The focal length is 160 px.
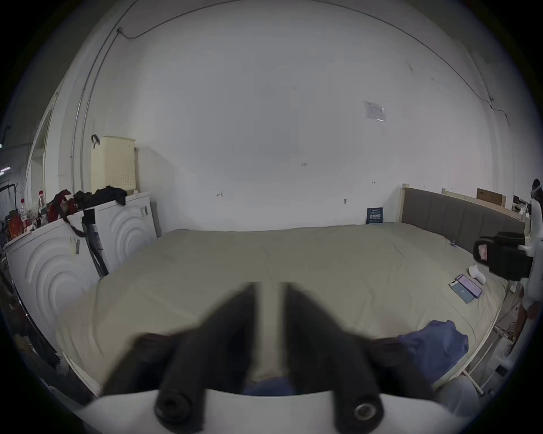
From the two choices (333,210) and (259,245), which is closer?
(259,245)

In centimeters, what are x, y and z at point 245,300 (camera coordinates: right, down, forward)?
(-1.6, 5.0, 8.8)

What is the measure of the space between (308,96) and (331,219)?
100.0 centimetres

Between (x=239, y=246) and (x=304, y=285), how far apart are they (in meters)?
0.456

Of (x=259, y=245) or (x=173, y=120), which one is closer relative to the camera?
(x=259, y=245)

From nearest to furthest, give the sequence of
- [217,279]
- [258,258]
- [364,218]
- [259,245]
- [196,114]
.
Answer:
[217,279], [258,258], [259,245], [196,114], [364,218]

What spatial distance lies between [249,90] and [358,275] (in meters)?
1.379

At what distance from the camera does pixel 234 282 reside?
55.6 centimetres

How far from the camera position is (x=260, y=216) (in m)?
1.212

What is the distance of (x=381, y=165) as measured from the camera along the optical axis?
111.2 cm

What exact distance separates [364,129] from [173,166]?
1598mm

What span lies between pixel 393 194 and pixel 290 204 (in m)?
0.966

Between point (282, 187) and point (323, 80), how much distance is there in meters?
0.974

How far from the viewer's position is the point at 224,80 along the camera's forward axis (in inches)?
36.89

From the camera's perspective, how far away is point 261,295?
0.486 metres

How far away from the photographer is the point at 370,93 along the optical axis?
0.942 meters

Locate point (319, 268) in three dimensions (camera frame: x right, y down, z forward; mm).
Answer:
(200, 211, 630)

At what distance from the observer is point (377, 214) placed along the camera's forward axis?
3.985 feet

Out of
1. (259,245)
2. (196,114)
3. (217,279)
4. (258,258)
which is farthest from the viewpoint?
(196,114)

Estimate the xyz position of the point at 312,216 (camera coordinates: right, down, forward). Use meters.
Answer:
(0.318, -0.009, 1.216)

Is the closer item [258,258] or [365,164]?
[258,258]

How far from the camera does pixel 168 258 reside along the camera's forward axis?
0.699 metres

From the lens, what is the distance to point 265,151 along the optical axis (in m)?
1.097
